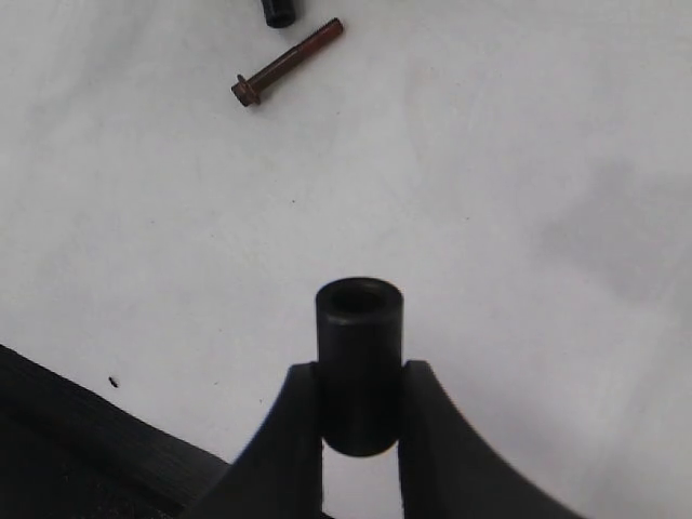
<question>What's the actual width across the sleeve at 359,325 (meters)?</question>
<answer>0.016 metres</answer>
<question>How much does the sleeve at 359,325 measure along its longest side (meters)?</question>
<answer>0.036 metres</answer>
<question>Find the depth of the sleeve at 359,325. Give it in meters.</question>
<answer>0.099 metres</answer>
